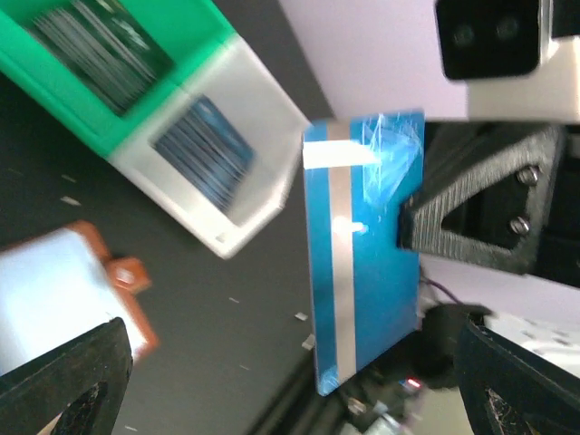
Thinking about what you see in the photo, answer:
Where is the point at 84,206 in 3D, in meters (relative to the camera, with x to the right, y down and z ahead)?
(-0.152, -0.010, 0.260)

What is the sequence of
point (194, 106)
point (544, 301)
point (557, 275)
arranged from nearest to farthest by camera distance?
point (557, 275) → point (194, 106) → point (544, 301)

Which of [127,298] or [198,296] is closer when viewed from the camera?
[127,298]

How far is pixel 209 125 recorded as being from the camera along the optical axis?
369mm

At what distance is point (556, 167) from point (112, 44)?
1.139 feet

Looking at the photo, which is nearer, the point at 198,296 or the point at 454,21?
the point at 454,21

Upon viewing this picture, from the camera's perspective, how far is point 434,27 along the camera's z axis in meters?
0.601

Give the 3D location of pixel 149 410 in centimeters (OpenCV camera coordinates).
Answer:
(-9.9, 13.4, 24.7)

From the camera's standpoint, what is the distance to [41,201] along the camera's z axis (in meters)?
0.239

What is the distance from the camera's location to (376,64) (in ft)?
2.166

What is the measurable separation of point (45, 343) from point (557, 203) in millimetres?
272

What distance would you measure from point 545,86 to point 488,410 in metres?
0.135

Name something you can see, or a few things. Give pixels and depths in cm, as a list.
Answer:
- blue card (362, 254): 11.2 cm
- white bin (245, 136): 40.9 cm

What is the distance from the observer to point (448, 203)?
0.392 feet

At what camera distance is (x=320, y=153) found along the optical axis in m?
0.097

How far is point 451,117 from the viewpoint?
0.631 meters

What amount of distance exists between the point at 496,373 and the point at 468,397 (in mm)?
16

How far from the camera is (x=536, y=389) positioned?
0.064 meters
